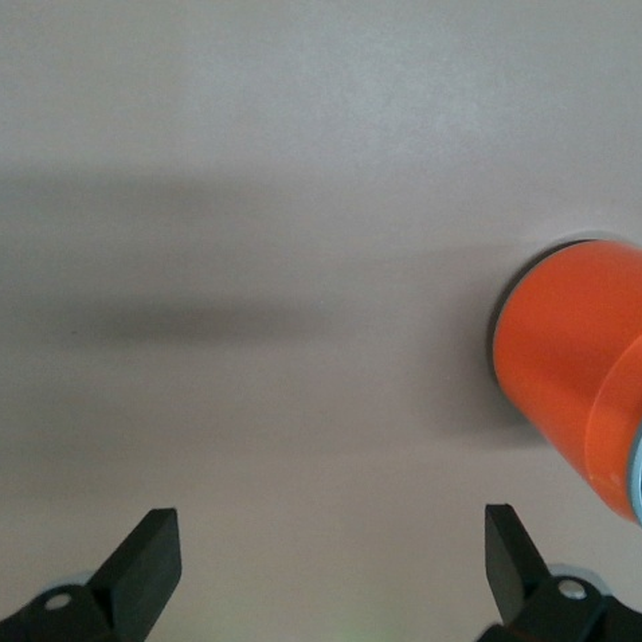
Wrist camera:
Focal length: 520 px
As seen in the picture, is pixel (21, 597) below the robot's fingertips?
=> Yes.
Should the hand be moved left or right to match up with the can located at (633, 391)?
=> Right.
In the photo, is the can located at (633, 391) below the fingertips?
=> No.
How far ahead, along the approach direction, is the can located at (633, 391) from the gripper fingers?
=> 14.3 centimeters along the approach axis.
